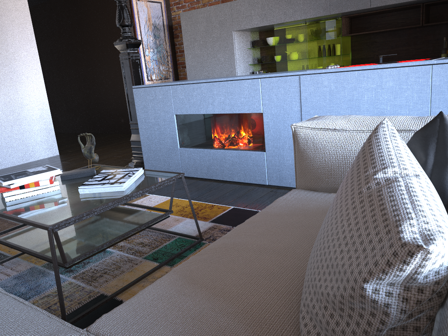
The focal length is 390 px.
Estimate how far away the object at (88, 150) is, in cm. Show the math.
Edges: (84, 133), (95, 163)
Actual size ≈ 19.0 cm
Size in the image = √((95 − 84)² + (163 − 133)²) = 32 px
Distance = focal length × actual size ÷ size in the image = 390 × 19.0 ÷ 32 = 231.6 cm
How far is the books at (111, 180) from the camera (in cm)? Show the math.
Edges: (78, 191), (143, 170)
Actual size ≈ 34.2 cm
Size in the image = √((143 − 78)² + (191 − 170)²) = 68 px
Distance = focal length × actual size ÷ size in the image = 390 × 34.2 ÷ 68 = 196.1 cm
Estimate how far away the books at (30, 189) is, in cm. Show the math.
Edges: (2, 194), (57, 181)
Actual size ≈ 28.4 cm
Size in the image = √((57 − 2)² + (194 − 181)²) = 57 px
Distance = focal length × actual size ÷ size in the image = 390 × 28.4 ÷ 57 = 194.3 cm
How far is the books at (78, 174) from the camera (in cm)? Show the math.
Edges: (60, 176), (95, 170)
Actual size ≈ 20.0 cm
Size in the image = √((95 − 60)² + (176 − 170)²) = 36 px
Distance = focal length × actual size ÷ size in the image = 390 × 20.0 ÷ 36 = 216.7 cm
